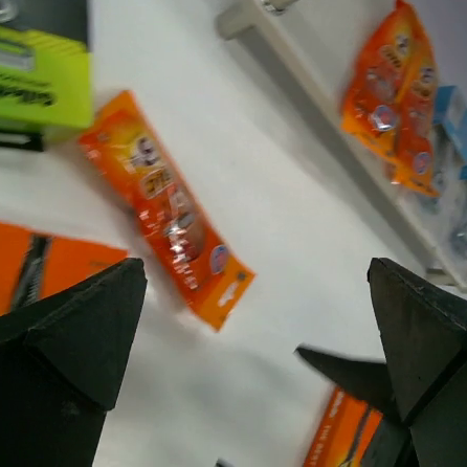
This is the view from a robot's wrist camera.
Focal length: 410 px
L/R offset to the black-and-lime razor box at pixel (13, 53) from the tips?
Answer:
left: 5.1 inches
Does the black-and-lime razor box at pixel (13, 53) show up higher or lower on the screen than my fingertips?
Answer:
higher
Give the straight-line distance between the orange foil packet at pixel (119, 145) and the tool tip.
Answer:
approx. 6.8 inches
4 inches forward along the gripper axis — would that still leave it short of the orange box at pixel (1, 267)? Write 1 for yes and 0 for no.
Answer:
0
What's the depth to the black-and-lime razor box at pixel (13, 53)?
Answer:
approx. 8.4 inches
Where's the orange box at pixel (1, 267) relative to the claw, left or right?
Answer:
left
